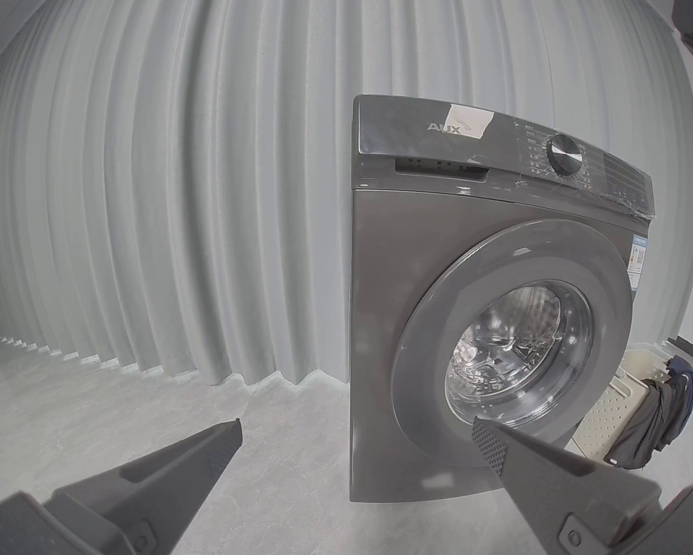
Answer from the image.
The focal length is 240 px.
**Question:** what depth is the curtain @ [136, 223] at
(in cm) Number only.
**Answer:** 77.1

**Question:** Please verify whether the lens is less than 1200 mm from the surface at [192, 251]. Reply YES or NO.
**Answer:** YES

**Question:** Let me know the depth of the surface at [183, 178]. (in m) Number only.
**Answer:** 0.738

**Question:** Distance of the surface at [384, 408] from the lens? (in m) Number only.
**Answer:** 0.375

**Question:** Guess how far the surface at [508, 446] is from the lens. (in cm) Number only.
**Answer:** 6.5

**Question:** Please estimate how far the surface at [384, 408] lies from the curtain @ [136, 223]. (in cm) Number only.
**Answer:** 106.1

